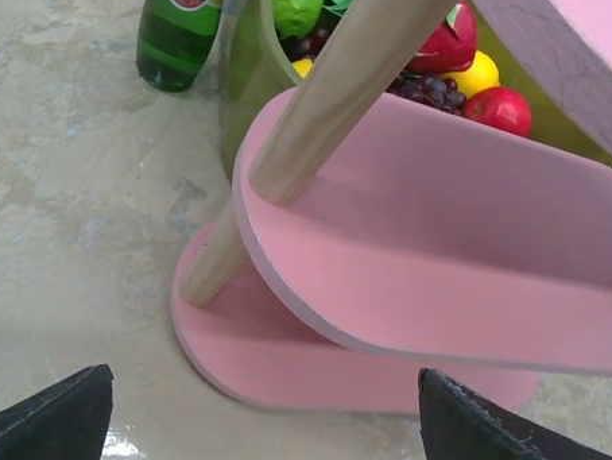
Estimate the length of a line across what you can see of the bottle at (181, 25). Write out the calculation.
Actual size ≈ 6.7 cm
Edge pixels: (140, 17), (216, 32)
Size in pixels = √((216 − 140)² + (32 − 17)²) = 77 px
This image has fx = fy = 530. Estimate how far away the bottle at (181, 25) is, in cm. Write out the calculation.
Depth = focal length × actual size ÷ size in pixels = 530 × 6.7 ÷ 77 = 46.1 cm
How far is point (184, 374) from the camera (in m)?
0.42
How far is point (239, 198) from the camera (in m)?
0.28
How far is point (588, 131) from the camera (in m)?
0.14
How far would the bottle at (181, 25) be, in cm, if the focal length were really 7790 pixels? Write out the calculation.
Depth = focal length × actual size ÷ size in pixels = 7790 × 6.7 ÷ 77 = 677.8 cm
